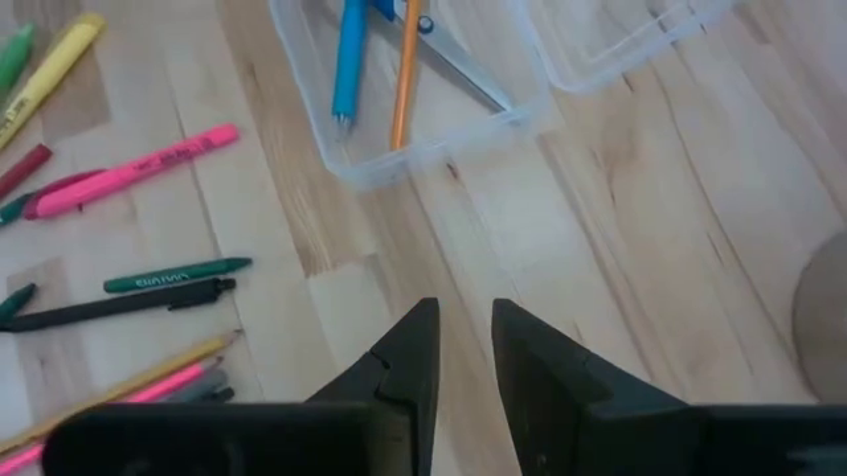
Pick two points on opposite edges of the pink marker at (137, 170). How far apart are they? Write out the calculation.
Real size ≈ 13.9 cm
Edges: (25, 214), (238, 131)
Size in the image = sqrt((238 - 25)^2 + (214 - 131)^2) = 229 px
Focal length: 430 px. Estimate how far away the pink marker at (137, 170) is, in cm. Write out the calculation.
Depth = focal length * real size / size in the image = 430 * 13.9 / 229 = 26.1 cm
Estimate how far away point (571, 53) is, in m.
0.26
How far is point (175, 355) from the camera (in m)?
0.25
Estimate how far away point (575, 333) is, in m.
0.23
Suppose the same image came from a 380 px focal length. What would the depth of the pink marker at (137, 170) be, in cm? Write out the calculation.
Depth = focal length * real size / size in the image = 380 * 13.9 / 229 = 23.1 cm
